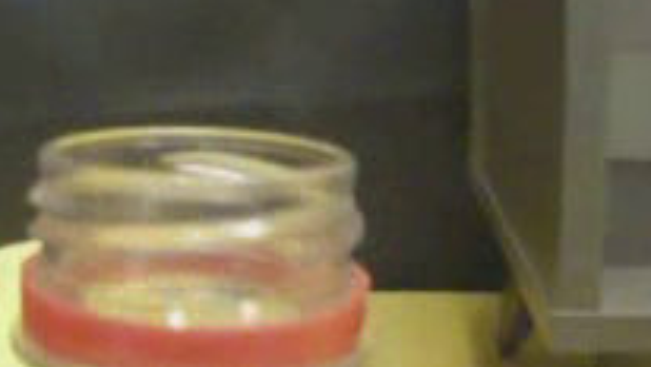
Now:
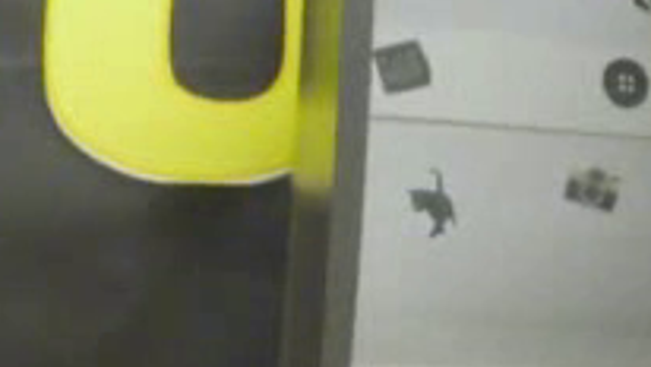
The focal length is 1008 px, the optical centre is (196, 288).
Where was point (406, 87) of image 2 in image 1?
out of view
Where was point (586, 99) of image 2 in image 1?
out of view
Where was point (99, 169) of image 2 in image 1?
out of view
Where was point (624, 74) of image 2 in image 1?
out of view
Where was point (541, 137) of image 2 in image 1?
out of view
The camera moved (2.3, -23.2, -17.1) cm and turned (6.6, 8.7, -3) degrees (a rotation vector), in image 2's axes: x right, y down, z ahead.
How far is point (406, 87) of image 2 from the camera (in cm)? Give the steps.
Match in image 1: out of view, so can't triangulate
Estimated depth ≈ 74.0 cm
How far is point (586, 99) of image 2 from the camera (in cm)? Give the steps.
Match in image 1: out of view, so can't triangulate
Estimated depth ≈ 73.5 cm
